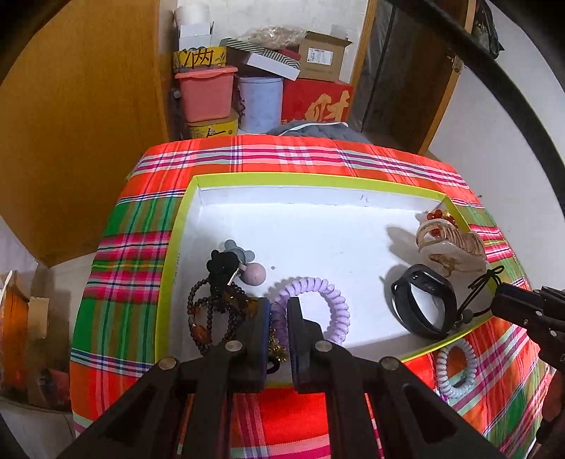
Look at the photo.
**Question:** does the spot at pixel (327,65) sit further than 69 inches away from the lens
**Answer:** no

**Question:** How far does the tray seen at (184,226) lie from the point of view of this shot?
**Answer:** 5.7 inches

**Question:** The tray seen at (184,226) from the spot at pixel (327,65), distance?
**Answer:** 42.0 inches

